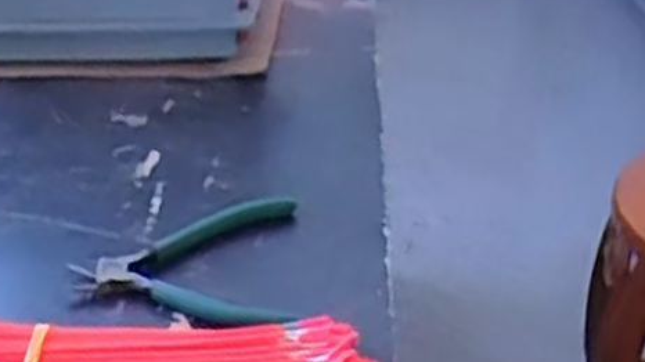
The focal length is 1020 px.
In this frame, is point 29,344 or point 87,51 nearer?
point 29,344

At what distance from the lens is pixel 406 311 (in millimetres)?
1406

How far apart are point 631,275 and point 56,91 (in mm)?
542

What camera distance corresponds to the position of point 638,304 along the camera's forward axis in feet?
3.126

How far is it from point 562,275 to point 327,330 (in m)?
1.159

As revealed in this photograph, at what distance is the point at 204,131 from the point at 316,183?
11.5 cm

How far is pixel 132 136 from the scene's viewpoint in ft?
2.476

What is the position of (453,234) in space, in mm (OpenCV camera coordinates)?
(202, 83, 1615)

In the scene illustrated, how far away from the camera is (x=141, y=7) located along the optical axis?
84.3 centimetres

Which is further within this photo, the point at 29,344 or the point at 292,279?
the point at 292,279

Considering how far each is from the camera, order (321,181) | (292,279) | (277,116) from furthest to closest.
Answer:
(277,116), (321,181), (292,279)

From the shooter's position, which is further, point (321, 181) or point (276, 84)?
point (276, 84)

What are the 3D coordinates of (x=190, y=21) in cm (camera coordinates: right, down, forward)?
(-11.0, -13.3, 84.7)

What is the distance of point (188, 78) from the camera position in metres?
0.860

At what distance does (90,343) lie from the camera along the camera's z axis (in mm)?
499

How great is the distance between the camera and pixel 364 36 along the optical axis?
36.52 inches

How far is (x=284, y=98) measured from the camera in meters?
0.873

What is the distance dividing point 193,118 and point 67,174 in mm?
121

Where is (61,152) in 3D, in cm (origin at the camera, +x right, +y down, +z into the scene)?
(-19.0, -2.1, 73.6)

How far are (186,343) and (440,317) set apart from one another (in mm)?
923

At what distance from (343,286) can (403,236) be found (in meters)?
0.999

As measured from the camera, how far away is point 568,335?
137.2 cm

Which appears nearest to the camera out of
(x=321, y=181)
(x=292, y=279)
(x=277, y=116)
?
(x=292, y=279)
